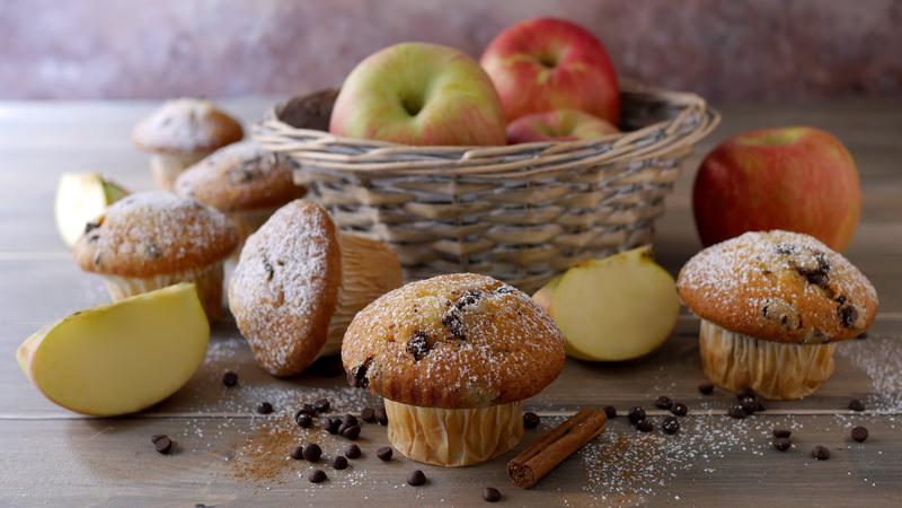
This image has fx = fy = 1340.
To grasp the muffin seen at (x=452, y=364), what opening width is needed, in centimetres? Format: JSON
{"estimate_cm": 7.6}
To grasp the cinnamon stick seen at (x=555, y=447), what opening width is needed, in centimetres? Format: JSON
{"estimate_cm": 1.0}
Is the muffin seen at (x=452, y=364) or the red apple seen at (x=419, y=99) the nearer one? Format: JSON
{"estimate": "muffin"}
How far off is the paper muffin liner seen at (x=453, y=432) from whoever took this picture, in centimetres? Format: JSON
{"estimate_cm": 46.7}
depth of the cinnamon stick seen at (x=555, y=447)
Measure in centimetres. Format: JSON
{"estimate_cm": 46.7}
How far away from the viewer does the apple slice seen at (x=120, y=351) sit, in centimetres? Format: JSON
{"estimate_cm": 50.0}
